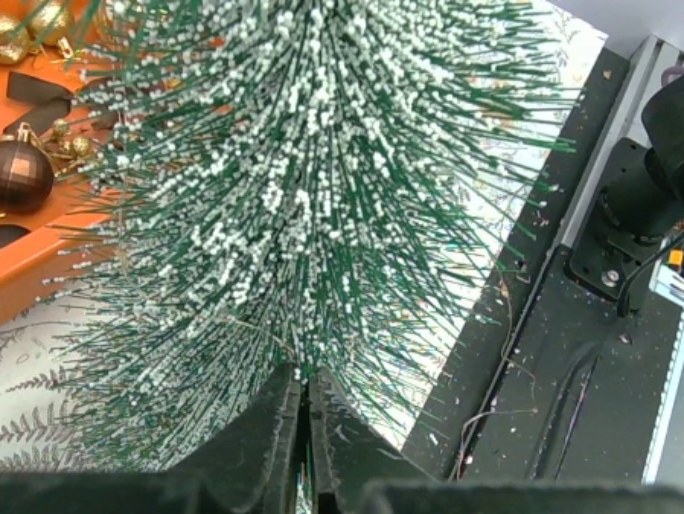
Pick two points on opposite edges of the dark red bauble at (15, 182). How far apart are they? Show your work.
Real size ≈ 4.7 cm
Endpoints: (15, 141), (15, 212)
Size in pixels = 212 − 141 = 71 px
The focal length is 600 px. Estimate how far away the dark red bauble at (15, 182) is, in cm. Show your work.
Depth = focal length × real size ÷ size in pixels = 600 × 4.7 ÷ 71 = 39.7 cm
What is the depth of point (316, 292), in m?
0.144
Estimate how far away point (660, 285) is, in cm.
51.7
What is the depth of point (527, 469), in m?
0.412
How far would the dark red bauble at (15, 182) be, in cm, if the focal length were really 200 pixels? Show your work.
Depth = focal length × real size ÷ size in pixels = 200 × 4.7 ÷ 71 = 13.2 cm
